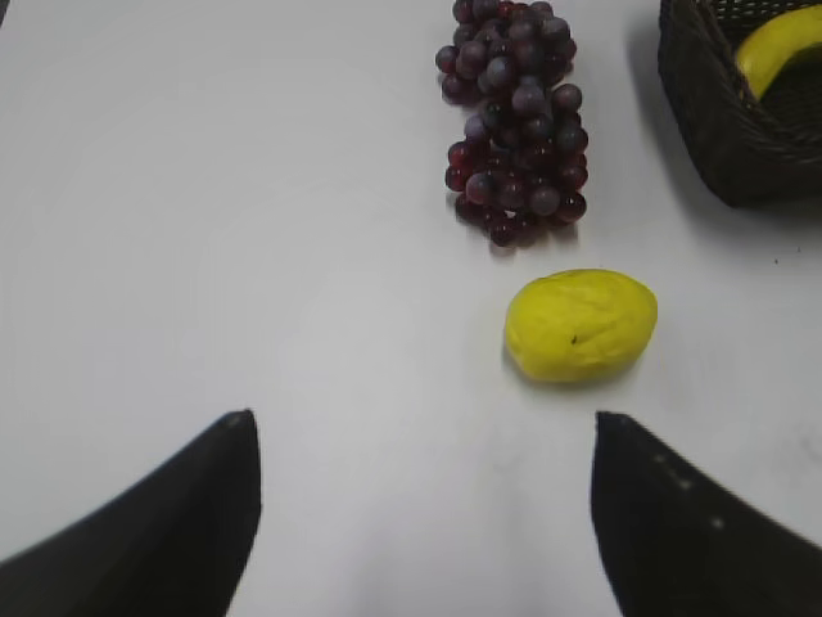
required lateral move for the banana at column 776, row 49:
Right
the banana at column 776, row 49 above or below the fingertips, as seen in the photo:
Above
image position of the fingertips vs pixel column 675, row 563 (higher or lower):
Higher
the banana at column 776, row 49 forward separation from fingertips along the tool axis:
336 mm
